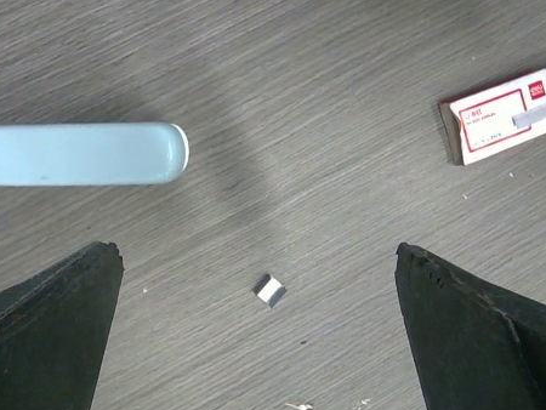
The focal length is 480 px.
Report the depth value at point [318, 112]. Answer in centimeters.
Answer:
The distance between the lens and point [318, 112] is 27.7 cm.
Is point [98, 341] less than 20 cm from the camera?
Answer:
Yes.
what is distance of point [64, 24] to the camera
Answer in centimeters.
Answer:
Judging by eye, point [64, 24] is 24.5 cm from the camera.
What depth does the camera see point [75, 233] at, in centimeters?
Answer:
Seen from the camera, point [75, 233] lies at a depth of 26.1 cm.
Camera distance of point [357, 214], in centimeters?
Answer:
The camera sees point [357, 214] at a depth of 29.0 cm.
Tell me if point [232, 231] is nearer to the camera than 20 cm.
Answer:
No.
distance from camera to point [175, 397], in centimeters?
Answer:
Relative to the camera, point [175, 397] sits at a depth of 28.5 cm.
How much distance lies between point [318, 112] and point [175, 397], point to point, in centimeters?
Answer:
From point [318, 112] to point [175, 397] it is 18.9 cm.
